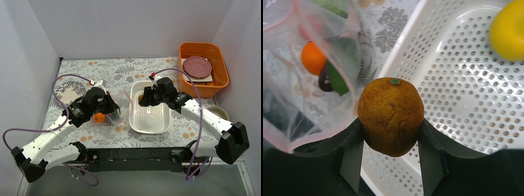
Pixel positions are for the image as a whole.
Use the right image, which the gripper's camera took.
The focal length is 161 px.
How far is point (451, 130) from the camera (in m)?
0.273
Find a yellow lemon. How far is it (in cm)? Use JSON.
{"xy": [507, 34], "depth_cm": 18.7}
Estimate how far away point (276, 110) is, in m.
0.455
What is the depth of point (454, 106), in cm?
26.9
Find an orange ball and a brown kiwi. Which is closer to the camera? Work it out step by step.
Orange ball: pixel (313, 58), depth ~ 31.1 cm
Brown kiwi: pixel (391, 116), depth ~ 11.2 cm
Compare the depths: 11.2 < 31.1
Answer: brown kiwi
